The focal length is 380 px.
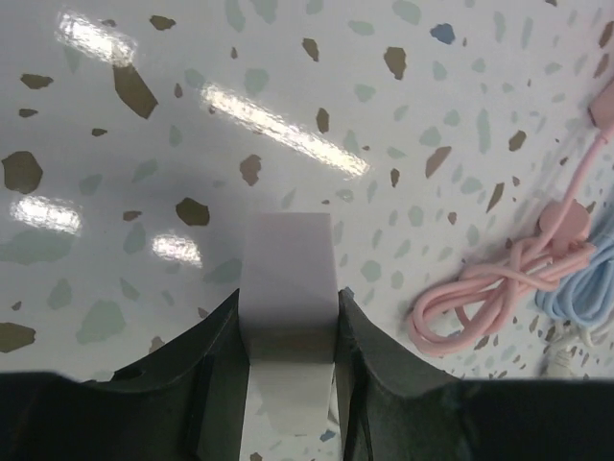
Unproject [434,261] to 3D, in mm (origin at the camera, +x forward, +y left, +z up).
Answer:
(291, -94, -22)

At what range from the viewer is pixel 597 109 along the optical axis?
309 mm

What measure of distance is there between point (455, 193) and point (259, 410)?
0.694ft

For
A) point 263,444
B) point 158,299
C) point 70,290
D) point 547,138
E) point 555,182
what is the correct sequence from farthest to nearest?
point 555,182
point 547,138
point 263,444
point 158,299
point 70,290

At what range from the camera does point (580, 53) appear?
286mm

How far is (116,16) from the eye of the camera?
159 millimetres

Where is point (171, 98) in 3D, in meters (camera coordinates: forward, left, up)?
(0.178, 0.068, 0.065)

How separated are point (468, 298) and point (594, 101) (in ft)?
0.646

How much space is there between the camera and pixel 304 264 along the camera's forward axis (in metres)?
0.119

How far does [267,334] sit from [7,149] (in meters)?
0.140

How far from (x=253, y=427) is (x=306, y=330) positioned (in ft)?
0.623

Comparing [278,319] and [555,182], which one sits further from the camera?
[555,182]

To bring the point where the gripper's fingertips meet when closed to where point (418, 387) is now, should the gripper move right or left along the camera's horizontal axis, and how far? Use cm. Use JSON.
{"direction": "right", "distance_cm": 2.6}

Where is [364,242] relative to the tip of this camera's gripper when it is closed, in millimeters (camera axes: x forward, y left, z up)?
(107, -43, 18)

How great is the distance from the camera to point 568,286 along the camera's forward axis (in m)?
0.347

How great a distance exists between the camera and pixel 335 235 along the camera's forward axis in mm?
243

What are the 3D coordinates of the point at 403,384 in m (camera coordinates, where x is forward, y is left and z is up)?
(0.063, -0.015, -0.025)

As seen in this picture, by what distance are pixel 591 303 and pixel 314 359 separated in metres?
0.355

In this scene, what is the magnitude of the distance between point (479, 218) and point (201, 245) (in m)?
0.214

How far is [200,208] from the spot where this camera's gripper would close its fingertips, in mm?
83

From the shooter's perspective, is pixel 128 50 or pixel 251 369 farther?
pixel 128 50

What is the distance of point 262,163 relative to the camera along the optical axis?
208 millimetres

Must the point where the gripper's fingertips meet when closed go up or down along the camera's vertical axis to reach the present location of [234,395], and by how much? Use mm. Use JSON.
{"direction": "down", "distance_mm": 22}

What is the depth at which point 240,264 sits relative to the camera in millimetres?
221

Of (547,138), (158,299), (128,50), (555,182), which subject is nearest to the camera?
(128,50)

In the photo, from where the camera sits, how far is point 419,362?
3.14 inches

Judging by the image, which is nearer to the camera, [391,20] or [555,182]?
[391,20]
